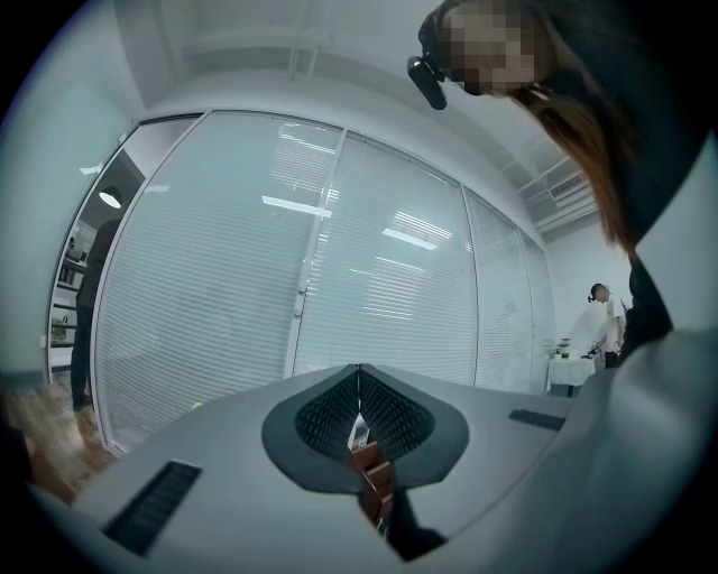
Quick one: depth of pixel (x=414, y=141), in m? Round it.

1.20 m, roughly.

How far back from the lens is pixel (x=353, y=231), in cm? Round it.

84 cm or so.

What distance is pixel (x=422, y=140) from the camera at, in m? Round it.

I'd estimate 1.25 m.

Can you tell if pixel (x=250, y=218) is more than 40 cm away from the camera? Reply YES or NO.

YES

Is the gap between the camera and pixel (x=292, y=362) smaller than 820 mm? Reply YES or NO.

YES

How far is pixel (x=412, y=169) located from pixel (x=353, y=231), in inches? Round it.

~31 in

